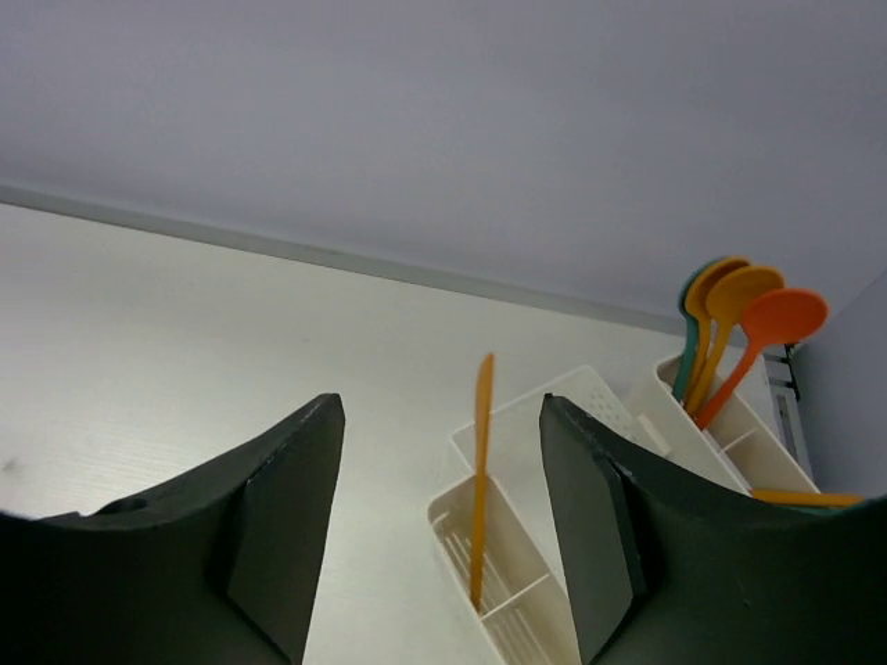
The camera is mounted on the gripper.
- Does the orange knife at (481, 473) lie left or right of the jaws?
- right
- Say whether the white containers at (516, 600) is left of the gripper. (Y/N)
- N
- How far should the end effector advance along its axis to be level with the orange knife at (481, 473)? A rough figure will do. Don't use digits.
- two inches
